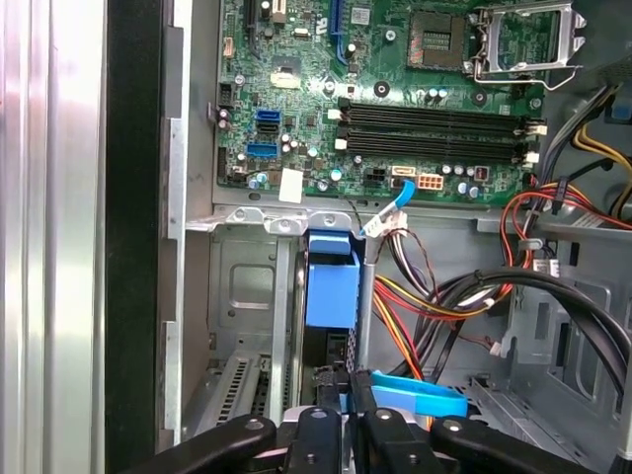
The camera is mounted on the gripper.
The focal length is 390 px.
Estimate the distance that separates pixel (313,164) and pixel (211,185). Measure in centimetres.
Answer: A straight line from pixel (313,164) to pixel (211,185) would be 8.0 cm long.
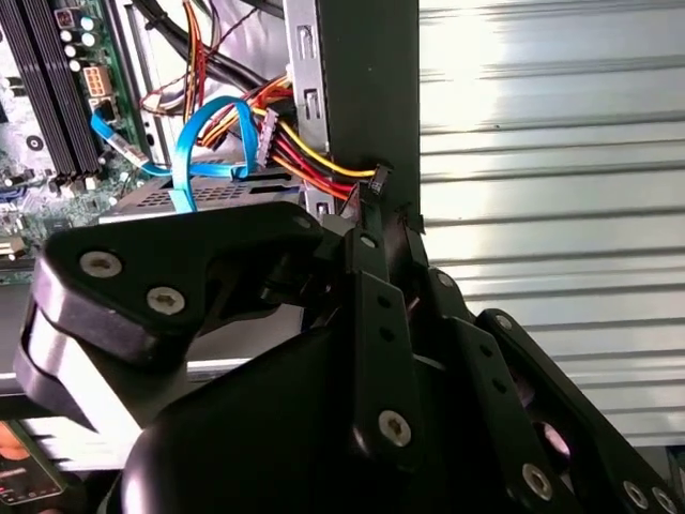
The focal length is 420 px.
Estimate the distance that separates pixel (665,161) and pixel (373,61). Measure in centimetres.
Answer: A straight line from pixel (665,161) to pixel (373,61) would be 32.6 cm long.
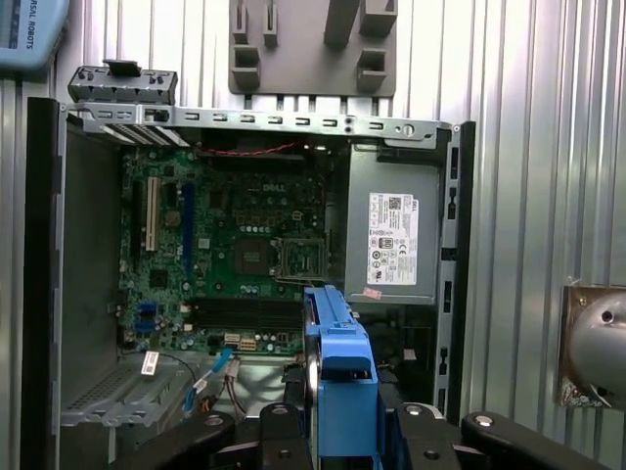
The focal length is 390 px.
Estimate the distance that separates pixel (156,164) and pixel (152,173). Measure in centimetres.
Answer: A straight line from pixel (156,164) to pixel (152,173) would be 1.3 cm long.
